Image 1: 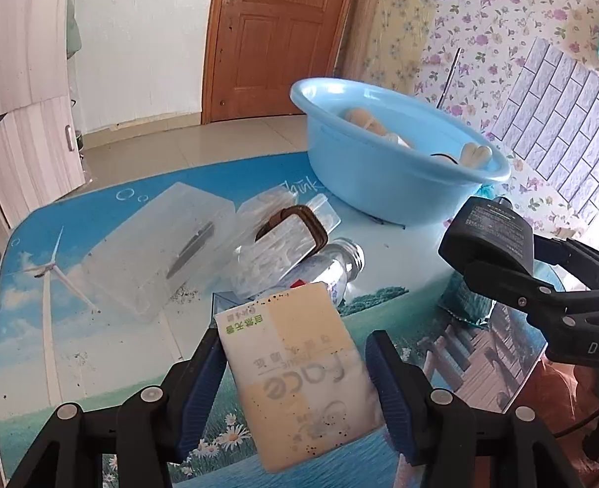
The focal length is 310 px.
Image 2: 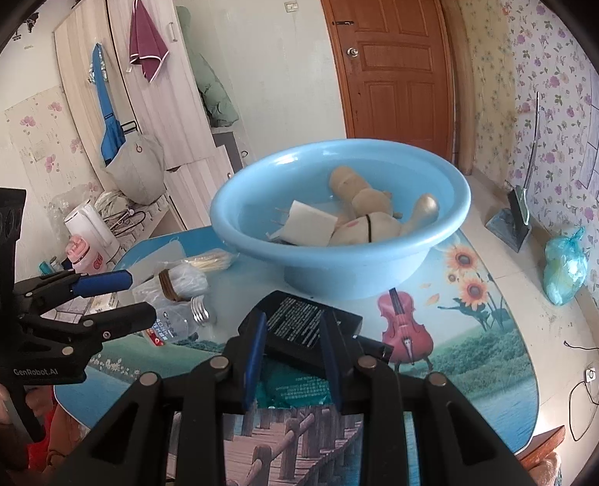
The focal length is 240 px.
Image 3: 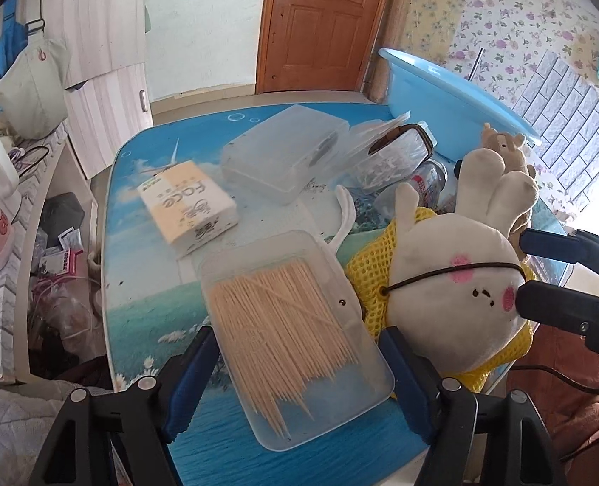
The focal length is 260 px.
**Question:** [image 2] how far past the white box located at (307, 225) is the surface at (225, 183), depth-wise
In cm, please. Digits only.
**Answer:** 4.1

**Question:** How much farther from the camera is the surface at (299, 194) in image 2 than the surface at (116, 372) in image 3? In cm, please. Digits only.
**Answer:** 21.9

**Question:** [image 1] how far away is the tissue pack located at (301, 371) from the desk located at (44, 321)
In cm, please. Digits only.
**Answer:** 18.7

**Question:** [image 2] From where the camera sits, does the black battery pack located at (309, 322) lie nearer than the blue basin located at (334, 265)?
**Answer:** No.

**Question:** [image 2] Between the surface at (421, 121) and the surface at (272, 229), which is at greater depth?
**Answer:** surface at (421, 121)

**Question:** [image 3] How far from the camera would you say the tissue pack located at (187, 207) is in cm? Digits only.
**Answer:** 14.3

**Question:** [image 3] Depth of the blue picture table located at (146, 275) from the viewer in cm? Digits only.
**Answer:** 13.6

